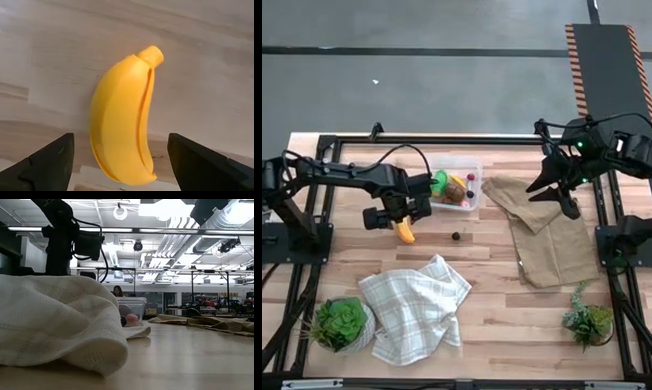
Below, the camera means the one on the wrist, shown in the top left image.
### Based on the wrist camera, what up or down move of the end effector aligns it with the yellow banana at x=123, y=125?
Jog 0.012 meters up.

